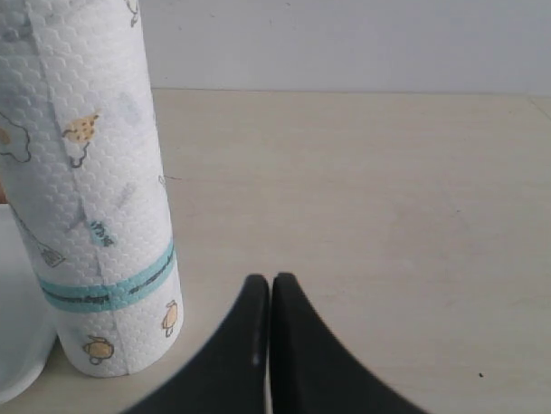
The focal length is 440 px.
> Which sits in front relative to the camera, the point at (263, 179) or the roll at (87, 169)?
roll at (87, 169)
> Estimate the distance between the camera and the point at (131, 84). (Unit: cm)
20.8
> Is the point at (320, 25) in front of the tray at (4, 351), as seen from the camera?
No.
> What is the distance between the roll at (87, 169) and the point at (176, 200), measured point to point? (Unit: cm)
23.5
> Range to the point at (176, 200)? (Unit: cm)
44.5
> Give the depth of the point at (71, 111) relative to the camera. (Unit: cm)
19.2
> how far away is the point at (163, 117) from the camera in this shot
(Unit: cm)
59.2
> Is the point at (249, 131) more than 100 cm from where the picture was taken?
No.
